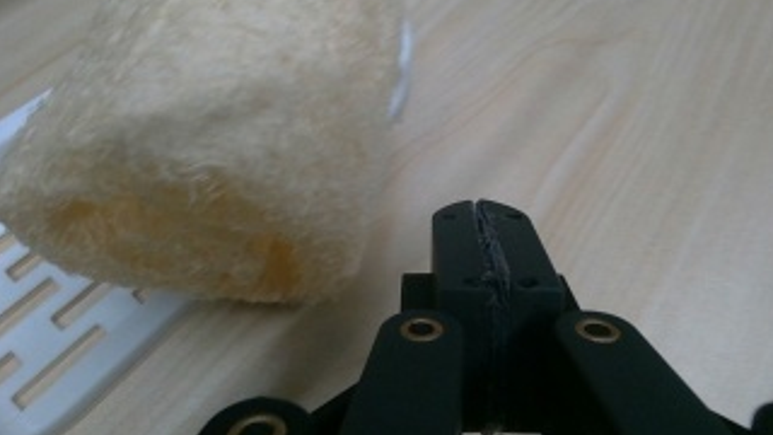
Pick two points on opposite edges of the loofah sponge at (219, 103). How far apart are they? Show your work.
True size ~ 5.7 cm
Endpoints: (65, 79), (384, 129)
Size in pixels = sqrt((384 - 65)**2 + (129 - 79)**2) = 323 px
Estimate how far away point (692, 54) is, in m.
0.185
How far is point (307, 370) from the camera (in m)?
0.126
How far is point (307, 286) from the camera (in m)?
0.119
